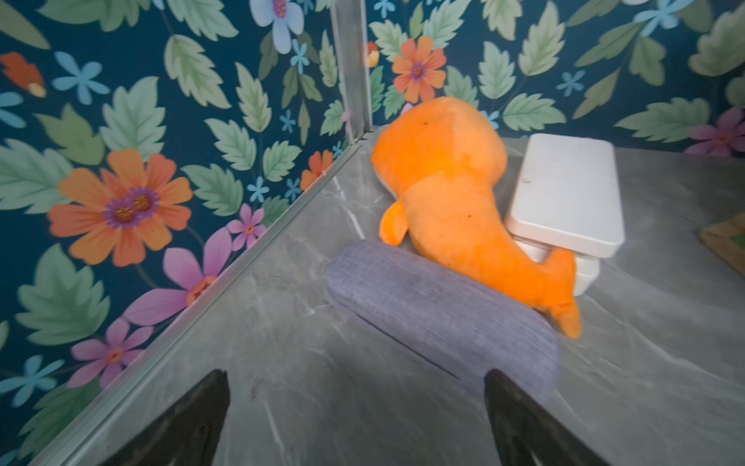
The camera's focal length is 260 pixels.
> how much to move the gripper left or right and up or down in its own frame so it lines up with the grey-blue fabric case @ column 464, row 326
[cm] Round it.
right 6 centimeters and down 3 centimeters
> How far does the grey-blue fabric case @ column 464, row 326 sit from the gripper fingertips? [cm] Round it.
9 centimeters
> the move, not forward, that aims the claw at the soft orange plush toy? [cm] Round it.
right 7 centimeters and up 4 centimeters
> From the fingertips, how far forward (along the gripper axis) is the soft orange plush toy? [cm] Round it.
16 centimeters
